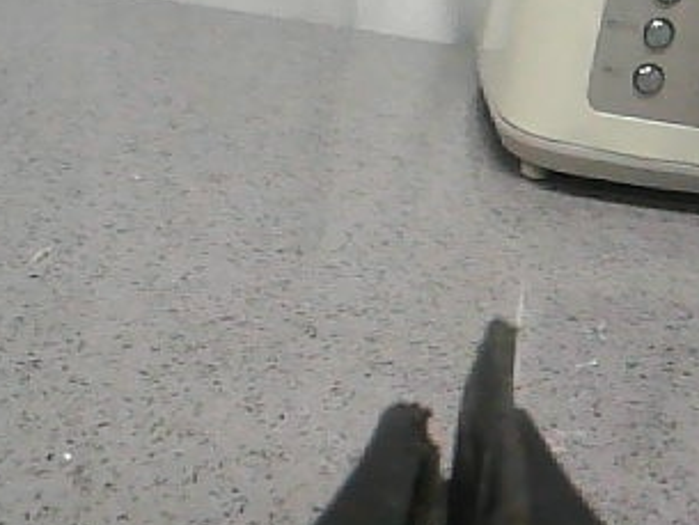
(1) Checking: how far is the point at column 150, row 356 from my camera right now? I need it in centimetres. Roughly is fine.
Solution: 36 cm.
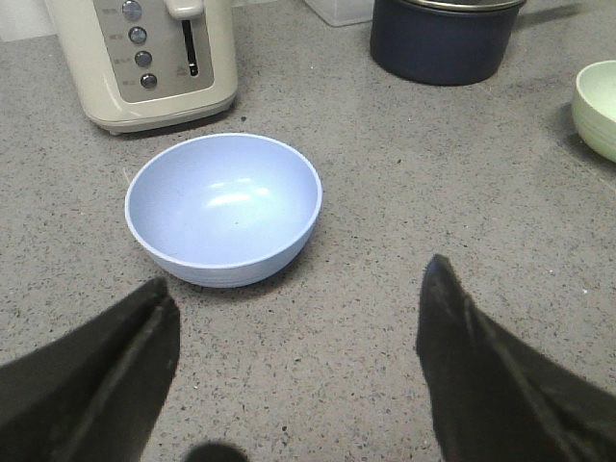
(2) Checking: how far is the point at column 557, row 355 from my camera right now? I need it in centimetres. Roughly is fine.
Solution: 31 cm.
